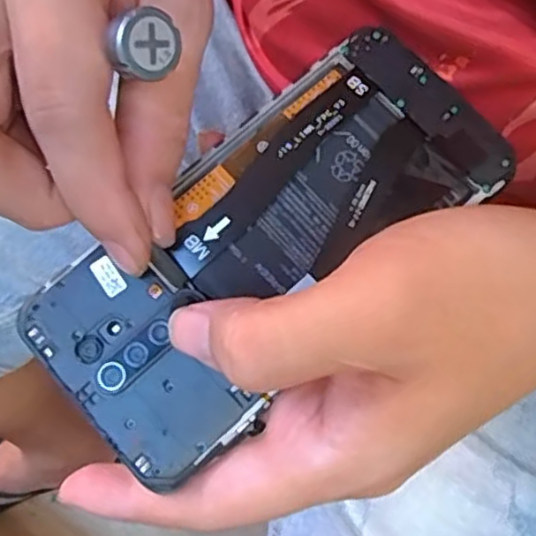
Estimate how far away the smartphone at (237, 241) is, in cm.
22.0
